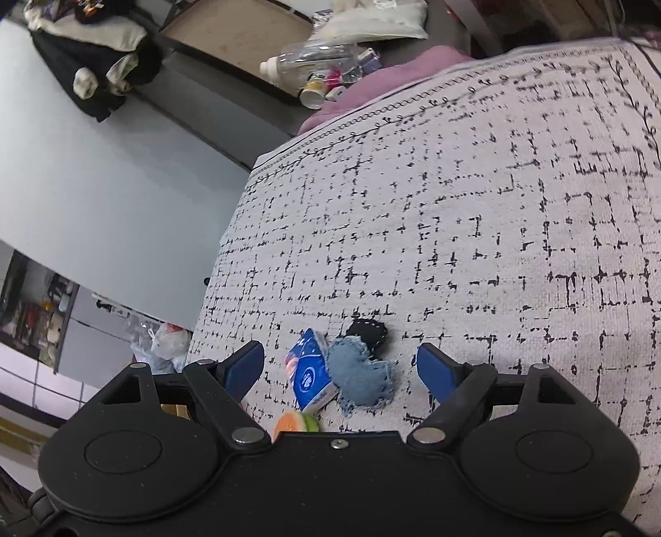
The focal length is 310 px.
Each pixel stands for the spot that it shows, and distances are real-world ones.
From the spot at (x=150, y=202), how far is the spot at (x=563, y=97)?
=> They're about 1.517 metres apart.
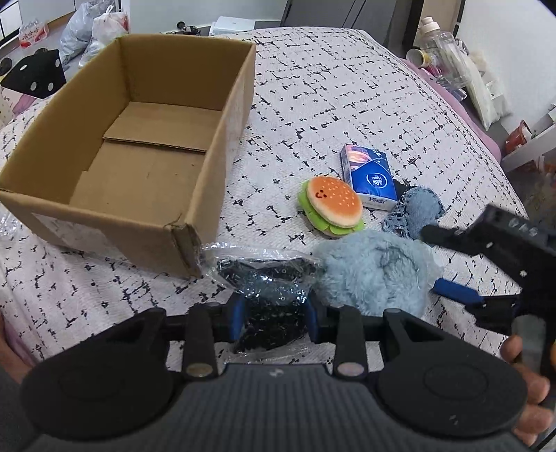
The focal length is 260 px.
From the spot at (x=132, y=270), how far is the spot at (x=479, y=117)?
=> They're about 0.891 metres apart.
